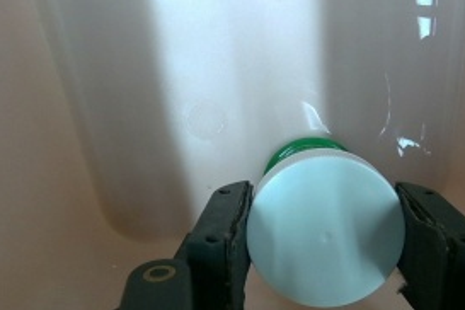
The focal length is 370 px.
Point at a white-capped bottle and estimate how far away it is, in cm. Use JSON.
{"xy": [324, 239], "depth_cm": 7.8}
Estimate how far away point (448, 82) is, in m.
0.138
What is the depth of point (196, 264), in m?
0.072
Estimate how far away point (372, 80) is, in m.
0.136
